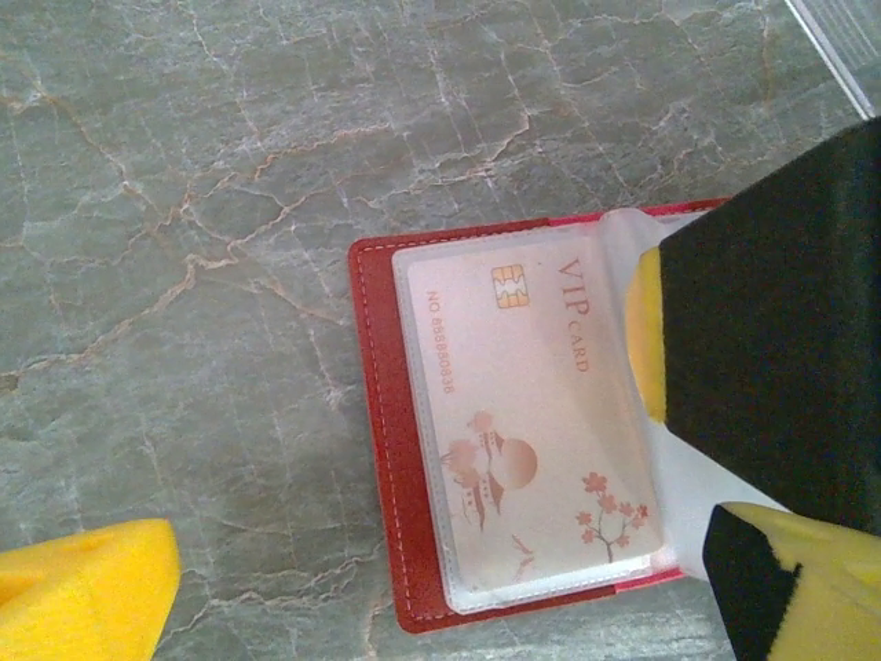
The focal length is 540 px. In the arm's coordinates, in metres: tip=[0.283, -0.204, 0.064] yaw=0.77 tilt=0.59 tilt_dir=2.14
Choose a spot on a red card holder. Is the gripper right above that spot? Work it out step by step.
Red card holder: at (379, 413)
Going straight down, the gripper lands at: (418, 489)
Offset right in the picture ≈ -0.010 m
Offset up in the picture ≈ 0.020 m
Picture right, in the arm's axes = (cos(yaw), sin(yaw)) = (cos(0.77), sin(0.77)) = (0.718, 0.696)
Picture up, in the arm's axes = (-sin(yaw), cos(yaw)) = (-0.696, 0.718)
Move = offset right * picture right + offset up * picture up = -0.010 * (0.718, 0.696) + 0.020 * (-0.696, 0.718) = (-0.021, 0.007) m
New position = tip + move = (0.283, -0.204) + (-0.021, 0.007) = (0.262, -0.197) m
Length of the move = sqrt((-0.021)^2 + 0.007^2) = 0.022 m
Lined up (within 0.02 m)? 0.022 >= 0.02, so no
